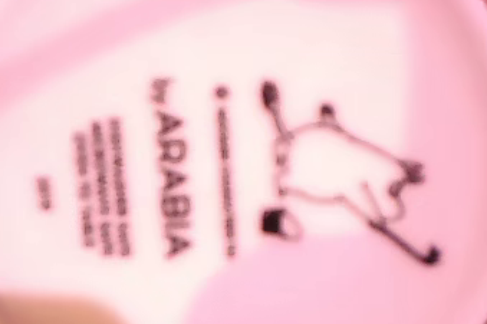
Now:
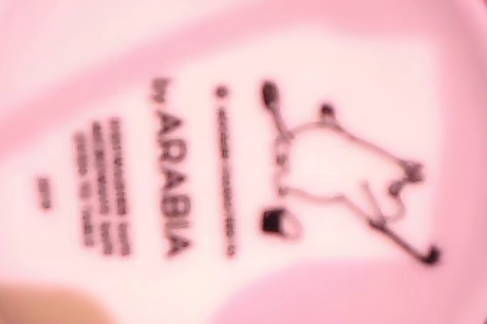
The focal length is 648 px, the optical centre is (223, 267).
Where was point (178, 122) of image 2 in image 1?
moved
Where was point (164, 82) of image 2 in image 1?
moved
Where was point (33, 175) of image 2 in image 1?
moved
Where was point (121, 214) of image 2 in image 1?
moved
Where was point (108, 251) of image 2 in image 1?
moved
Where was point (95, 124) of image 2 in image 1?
moved
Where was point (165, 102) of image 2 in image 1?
moved
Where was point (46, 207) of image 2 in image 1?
moved
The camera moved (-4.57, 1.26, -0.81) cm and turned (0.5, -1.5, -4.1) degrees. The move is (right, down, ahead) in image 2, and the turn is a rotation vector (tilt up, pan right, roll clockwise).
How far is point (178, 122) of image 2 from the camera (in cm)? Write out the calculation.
Same point in image 1: it moved, so can't triangulate
Depth ≈ 8.2 cm
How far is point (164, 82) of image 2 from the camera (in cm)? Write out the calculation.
Same point in image 1: it moved, so can't triangulate
Depth ≈ 8.2 cm
